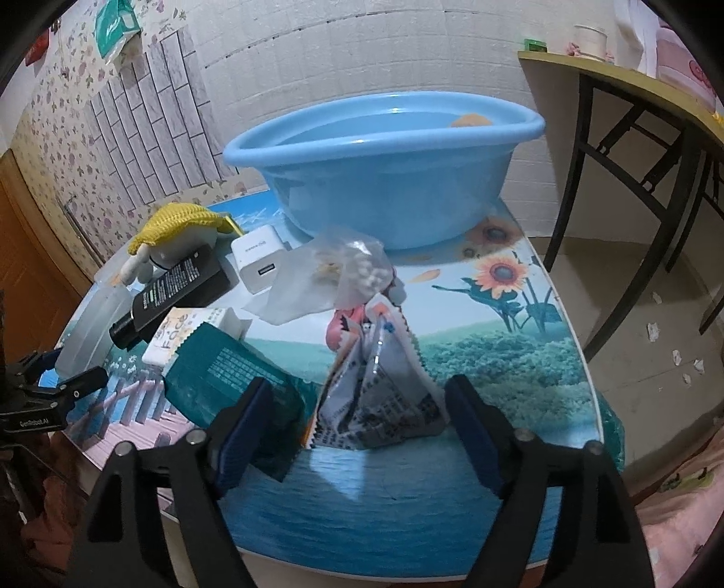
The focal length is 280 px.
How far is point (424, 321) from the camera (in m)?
0.151
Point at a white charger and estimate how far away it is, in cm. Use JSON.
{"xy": [257, 249], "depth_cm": 18.4}
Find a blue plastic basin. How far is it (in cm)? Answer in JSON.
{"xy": [383, 166], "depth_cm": 12.0}
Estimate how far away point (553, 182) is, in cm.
68.5
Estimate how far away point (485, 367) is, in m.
0.125
